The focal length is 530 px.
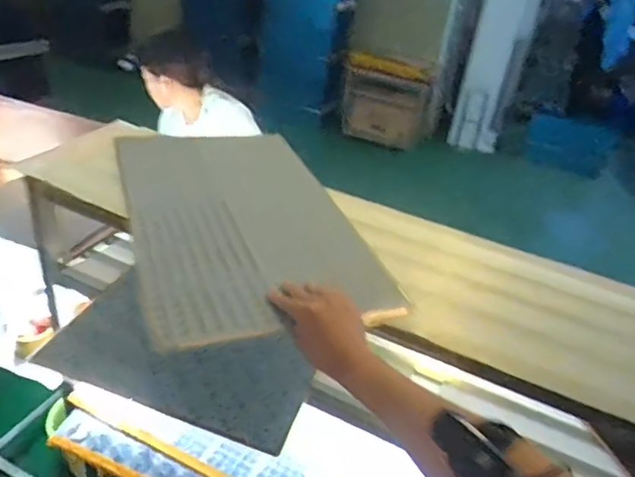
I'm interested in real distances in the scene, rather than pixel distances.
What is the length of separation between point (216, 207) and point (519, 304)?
0.507 meters

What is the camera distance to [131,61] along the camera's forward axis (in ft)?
6.200

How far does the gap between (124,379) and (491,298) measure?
0.564m

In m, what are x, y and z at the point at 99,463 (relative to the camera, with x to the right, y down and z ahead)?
(-0.426, 0.439, 1.039)

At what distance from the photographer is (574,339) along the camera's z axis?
74.9 cm

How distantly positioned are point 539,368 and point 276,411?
0.390 m

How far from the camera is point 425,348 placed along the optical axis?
28.16 inches

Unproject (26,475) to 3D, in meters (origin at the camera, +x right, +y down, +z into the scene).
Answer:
(-0.964, 0.783, 1.764)

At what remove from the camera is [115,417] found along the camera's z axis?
1.121 metres

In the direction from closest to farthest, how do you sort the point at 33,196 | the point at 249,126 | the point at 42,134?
the point at 33,196 → the point at 42,134 → the point at 249,126

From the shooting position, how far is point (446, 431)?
46.8 cm

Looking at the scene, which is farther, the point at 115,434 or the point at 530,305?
the point at 115,434

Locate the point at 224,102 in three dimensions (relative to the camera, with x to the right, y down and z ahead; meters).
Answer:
(-0.341, -0.497, 1.956)

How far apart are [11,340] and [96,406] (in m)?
0.315

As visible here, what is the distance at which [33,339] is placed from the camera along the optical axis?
125.1cm

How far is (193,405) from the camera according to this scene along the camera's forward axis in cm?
78.4

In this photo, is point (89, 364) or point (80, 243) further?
point (80, 243)

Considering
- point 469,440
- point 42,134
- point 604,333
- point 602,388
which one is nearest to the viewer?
point 469,440

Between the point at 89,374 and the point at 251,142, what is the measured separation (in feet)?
1.940

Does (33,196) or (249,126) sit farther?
(249,126)

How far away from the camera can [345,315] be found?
26.72 inches

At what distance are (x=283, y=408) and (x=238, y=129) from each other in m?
1.418

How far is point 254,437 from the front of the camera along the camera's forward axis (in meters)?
0.776
